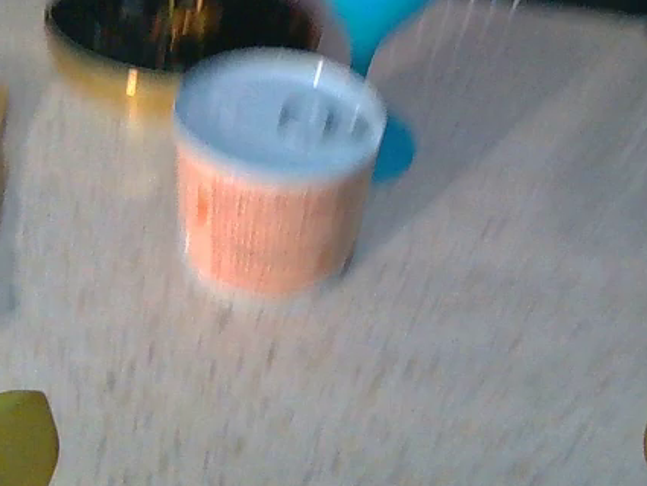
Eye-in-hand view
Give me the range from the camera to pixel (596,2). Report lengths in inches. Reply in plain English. The z-distance from the camera to pixel (596,2) is 19 inches.
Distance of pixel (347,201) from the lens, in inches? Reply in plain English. From the viewpoint of this photo, pixel (347,201) is 8 inches away.
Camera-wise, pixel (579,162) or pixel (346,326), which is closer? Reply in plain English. Looking at pixel (579,162) and pixel (346,326), the camera sits closer to pixel (346,326).
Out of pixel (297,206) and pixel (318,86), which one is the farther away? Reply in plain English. Out of pixel (297,206) and pixel (318,86), the one further from the camera is pixel (318,86).
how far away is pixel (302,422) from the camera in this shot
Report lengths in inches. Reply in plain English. From the lens, pixel (302,422) is about 8 inches away.
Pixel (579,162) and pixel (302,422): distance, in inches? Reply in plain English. In the real scene, pixel (579,162) and pixel (302,422) are separated by 9 inches, point to point.
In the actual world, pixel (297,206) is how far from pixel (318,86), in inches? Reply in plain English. Taking depth into account, pixel (297,206) and pixel (318,86) are 2 inches apart.
